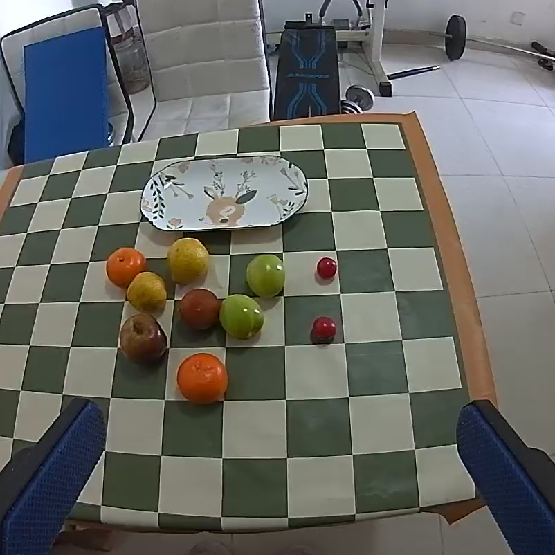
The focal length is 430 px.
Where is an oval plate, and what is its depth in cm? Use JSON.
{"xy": [261, 189], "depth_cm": 69.4}
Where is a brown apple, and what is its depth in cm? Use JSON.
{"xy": [142, 340], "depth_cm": 52.1}
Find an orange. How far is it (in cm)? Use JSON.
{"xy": [203, 377], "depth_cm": 50.0}
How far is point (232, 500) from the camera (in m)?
0.460
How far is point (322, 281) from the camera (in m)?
0.609
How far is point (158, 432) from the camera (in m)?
0.507
